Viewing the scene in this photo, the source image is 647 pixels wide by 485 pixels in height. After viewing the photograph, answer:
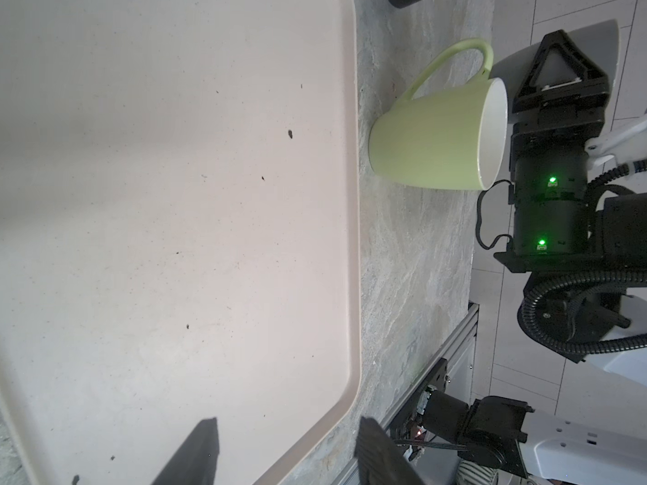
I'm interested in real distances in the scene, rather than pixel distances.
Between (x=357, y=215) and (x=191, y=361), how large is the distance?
0.191m

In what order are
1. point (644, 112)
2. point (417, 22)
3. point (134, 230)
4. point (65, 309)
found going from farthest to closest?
point (644, 112), point (417, 22), point (134, 230), point (65, 309)

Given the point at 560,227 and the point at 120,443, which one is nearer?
the point at 120,443

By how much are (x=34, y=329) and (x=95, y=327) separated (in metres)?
0.025

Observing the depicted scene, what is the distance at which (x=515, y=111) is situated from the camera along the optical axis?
13.42 inches

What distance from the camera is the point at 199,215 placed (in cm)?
18.4

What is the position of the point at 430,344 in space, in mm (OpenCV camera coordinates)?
(183, 170, 553)

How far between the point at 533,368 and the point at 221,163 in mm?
809

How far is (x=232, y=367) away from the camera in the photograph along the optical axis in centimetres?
21.6

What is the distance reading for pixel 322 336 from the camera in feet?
0.982

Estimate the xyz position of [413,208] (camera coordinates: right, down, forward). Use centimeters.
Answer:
(11.5, -4.0, 42.7)

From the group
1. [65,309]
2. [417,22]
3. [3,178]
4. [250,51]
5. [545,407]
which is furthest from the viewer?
[545,407]

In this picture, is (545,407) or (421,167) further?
(545,407)

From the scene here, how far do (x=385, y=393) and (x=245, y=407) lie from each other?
0.862 feet

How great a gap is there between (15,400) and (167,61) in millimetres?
172

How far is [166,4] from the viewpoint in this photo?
0.158 meters

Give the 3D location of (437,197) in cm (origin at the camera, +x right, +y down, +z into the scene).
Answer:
(16.9, -6.2, 49.1)

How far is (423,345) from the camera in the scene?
52.4 cm

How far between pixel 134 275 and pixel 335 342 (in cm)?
21.4

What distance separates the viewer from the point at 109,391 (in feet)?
0.498

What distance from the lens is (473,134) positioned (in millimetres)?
255

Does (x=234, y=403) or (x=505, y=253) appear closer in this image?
(x=234, y=403)

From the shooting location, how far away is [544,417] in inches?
16.80
